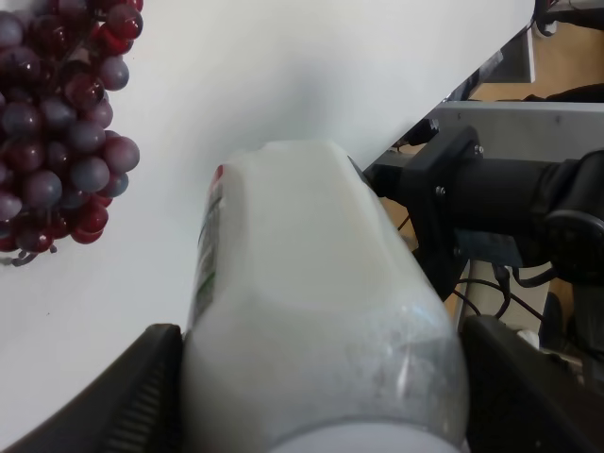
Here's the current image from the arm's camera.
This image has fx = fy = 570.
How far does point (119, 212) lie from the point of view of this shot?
37.0 cm
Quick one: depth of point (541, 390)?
8.7 cm
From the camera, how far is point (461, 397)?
9.8 cm
